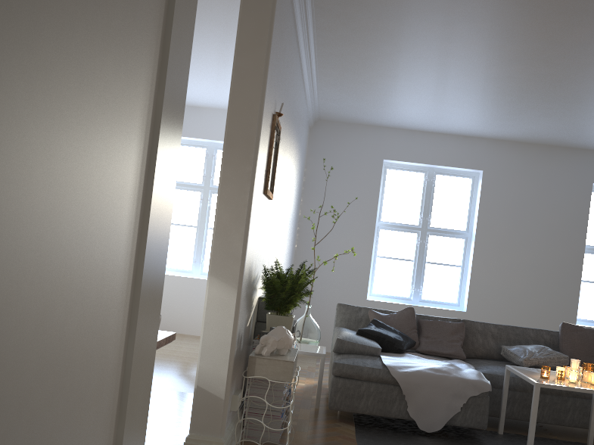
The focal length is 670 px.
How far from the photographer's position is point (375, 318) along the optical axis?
5665mm

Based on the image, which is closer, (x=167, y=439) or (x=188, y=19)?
(x=188, y=19)

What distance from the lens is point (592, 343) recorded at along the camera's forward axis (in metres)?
5.54

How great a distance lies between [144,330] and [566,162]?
7.85 m

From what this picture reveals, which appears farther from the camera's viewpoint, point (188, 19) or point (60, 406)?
point (188, 19)

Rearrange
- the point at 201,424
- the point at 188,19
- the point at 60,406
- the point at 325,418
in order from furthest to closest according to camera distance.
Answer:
the point at 325,418, the point at 201,424, the point at 188,19, the point at 60,406

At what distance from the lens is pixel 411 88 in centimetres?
633

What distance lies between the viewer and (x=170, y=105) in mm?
1101

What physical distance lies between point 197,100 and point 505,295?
4.32m

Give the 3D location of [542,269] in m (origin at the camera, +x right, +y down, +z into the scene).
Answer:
(2.95, 0.57, 8.00)

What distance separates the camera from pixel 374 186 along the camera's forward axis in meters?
8.16

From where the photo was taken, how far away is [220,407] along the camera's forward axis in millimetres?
3262

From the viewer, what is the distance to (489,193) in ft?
26.5

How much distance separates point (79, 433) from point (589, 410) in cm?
484

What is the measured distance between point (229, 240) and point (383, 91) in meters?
3.69

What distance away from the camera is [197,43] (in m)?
5.74

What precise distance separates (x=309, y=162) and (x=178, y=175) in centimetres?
169

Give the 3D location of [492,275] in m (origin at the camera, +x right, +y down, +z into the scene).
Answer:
(2.36, 0.63, 8.03)

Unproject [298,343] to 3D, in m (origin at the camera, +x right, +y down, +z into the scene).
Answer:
(0.01, 0.98, 5.35)

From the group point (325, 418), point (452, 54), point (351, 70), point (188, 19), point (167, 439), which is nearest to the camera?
point (188, 19)

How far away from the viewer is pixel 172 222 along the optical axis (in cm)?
851

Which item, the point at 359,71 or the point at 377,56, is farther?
the point at 359,71

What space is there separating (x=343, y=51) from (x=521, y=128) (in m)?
2.84
